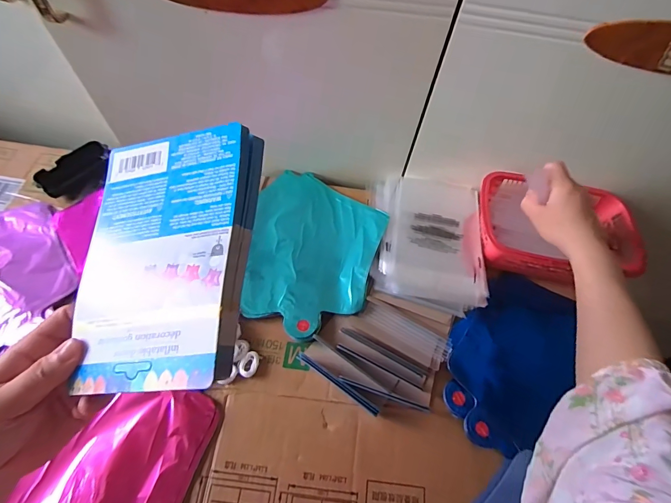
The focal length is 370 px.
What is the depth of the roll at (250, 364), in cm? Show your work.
Endpoints: (249, 351), (249, 378)
True size ≈ 3.3 cm
Size in pixels = 378 − 351 = 27 px
Depth = focal length × true size ÷ size in pixels = 370 × 3.3 ÷ 27 = 45.2 cm
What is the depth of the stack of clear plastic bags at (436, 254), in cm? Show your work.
Endpoints: (428, 179), (428, 302)
True size ≈ 17.9 cm
Size in pixels = 302 − 179 = 123 px
Depth = focal length × true size ÷ size in pixels = 370 × 17.9 ÷ 123 = 53.8 cm
